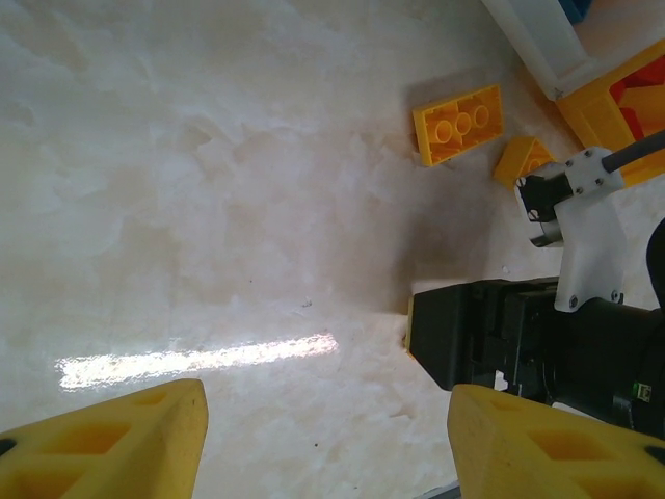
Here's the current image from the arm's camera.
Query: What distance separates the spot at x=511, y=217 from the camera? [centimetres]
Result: 31.8 cm.
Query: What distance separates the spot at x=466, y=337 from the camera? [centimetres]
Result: 21.8 cm.
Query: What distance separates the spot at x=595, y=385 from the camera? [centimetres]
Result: 17.7 cm.
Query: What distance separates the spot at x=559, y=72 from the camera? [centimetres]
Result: 25.2 cm.
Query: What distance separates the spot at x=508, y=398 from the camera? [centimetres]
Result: 8.2 cm.
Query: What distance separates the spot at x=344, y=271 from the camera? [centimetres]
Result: 25.0 cm.
